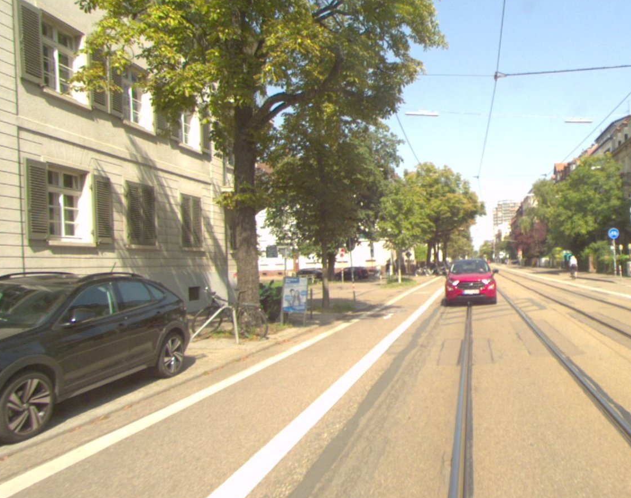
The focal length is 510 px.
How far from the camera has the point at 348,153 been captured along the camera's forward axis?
17.5m

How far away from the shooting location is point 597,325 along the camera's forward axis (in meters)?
11.2

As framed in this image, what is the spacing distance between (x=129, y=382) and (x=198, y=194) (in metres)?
12.4

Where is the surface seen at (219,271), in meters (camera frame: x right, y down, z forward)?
(-3.07, 0.85, 19.93)

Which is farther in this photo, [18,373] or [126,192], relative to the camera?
[126,192]

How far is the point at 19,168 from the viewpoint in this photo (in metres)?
12.4

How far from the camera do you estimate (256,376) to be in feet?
28.0

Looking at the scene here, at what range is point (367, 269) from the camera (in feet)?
173

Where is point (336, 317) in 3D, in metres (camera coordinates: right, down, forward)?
(0.90, 2.22, 16.91)

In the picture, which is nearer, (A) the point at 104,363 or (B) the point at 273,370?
(A) the point at 104,363

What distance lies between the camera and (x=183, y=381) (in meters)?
8.44

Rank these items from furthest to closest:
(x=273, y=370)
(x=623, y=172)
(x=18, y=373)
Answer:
(x=623, y=172) > (x=273, y=370) > (x=18, y=373)

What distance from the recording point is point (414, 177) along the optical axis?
55.7 meters

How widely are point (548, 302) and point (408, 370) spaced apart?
43.2ft

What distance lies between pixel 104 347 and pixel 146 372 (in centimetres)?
99

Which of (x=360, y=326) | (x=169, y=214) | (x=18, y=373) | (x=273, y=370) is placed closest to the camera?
(x=18, y=373)

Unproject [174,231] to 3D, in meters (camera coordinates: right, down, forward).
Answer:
(-3.94, -0.52, 17.51)

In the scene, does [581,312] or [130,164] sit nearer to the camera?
[581,312]

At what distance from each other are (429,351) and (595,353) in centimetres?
300

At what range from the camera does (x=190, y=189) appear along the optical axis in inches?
728

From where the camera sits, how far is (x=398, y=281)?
3762 centimetres

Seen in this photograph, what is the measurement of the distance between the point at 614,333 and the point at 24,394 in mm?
10112

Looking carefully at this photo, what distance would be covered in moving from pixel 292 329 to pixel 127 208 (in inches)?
217
